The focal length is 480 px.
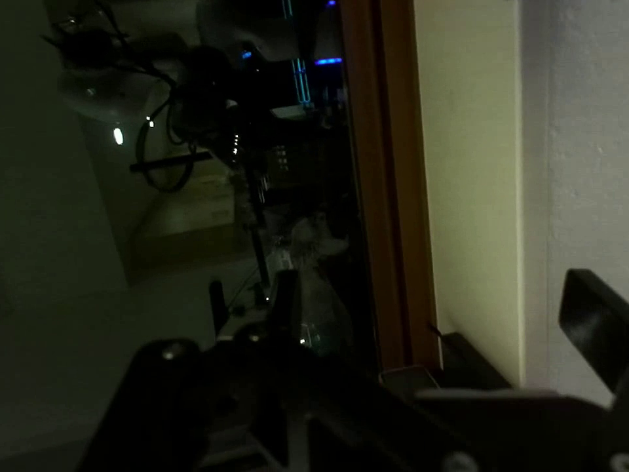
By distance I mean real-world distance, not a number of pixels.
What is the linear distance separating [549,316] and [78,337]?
12.806 ft

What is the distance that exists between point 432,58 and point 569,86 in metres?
0.118

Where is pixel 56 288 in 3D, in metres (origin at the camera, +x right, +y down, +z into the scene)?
(-2.091, 0.429, 4.040)

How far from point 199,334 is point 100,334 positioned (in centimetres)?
73.3

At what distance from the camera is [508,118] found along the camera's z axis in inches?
9.66

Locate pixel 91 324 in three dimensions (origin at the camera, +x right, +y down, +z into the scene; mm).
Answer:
(-1699, 680, 3787)

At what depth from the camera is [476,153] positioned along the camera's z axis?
28.9 cm

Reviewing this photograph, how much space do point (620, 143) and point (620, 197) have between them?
31 mm

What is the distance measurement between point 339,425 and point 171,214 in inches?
184.29

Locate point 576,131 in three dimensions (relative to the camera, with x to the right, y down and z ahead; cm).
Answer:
(13.7, -5.5, 24.4)

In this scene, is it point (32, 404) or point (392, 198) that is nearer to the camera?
point (392, 198)

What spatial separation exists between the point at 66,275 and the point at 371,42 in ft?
13.826

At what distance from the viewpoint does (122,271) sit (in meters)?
4.124

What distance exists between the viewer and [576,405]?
0.300ft

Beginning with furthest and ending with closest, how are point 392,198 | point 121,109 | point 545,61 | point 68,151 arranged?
point 68,151
point 121,109
point 392,198
point 545,61

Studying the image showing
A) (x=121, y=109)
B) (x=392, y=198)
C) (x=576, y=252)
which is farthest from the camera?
(x=121, y=109)

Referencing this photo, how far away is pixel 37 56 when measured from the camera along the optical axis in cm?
364.9

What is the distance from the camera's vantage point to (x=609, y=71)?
0.235 metres

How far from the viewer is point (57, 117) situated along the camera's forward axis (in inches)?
148.13

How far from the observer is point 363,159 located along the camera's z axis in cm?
43.5

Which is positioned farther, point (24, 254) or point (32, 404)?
point (24, 254)

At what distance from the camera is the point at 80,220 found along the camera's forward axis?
3966mm

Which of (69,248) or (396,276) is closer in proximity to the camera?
(396,276)
